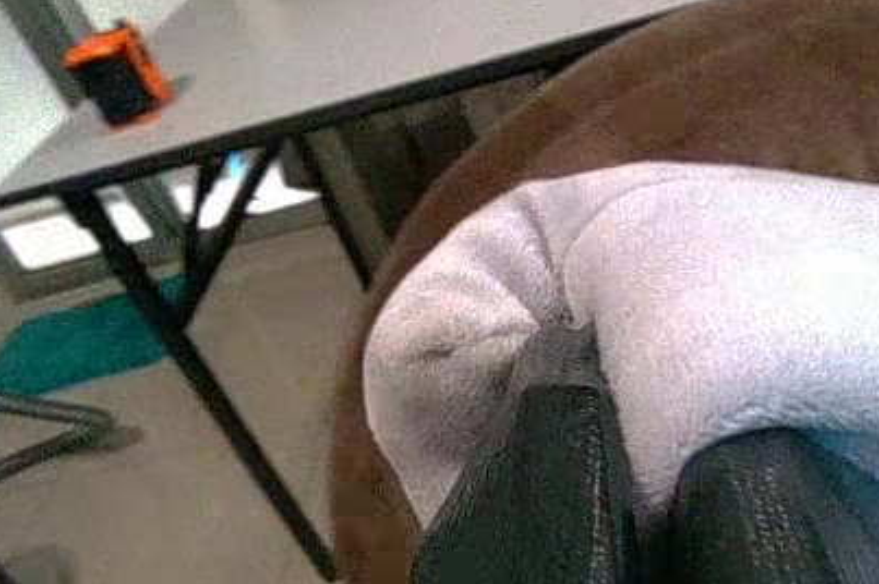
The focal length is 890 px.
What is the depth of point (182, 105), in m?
0.894
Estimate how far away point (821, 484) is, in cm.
6.6
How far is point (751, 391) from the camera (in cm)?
6.9
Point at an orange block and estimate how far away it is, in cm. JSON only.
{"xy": [118, 75], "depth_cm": 86.5}
